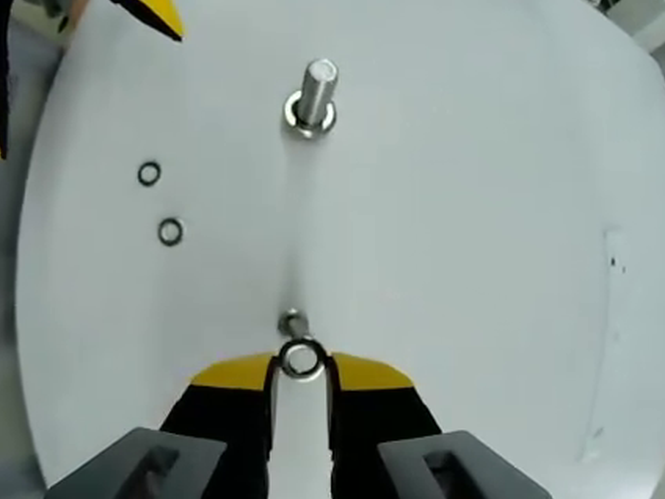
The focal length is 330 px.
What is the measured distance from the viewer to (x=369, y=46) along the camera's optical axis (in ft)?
0.814

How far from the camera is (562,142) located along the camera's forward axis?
0.947 feet

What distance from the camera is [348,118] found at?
0.776 ft

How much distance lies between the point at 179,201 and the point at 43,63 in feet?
0.668

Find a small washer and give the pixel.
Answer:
(301, 361)

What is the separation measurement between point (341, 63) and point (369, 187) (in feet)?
0.351

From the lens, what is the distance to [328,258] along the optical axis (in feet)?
0.736

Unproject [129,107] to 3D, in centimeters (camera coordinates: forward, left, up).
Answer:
(20.2, 15.3, 10.6)

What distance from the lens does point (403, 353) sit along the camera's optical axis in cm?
23.0

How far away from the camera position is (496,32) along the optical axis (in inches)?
11.29

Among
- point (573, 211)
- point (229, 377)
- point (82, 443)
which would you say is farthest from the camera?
point (573, 211)

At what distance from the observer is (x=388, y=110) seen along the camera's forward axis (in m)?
0.244

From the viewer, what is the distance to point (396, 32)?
0.256 metres

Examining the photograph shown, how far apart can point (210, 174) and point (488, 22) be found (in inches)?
13.61

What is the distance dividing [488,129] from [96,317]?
352 millimetres

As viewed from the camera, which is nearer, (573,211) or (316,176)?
(316,176)

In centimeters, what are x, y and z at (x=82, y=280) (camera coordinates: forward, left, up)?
(18.7, 17.4, -2.7)

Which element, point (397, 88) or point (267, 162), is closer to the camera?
point (267, 162)
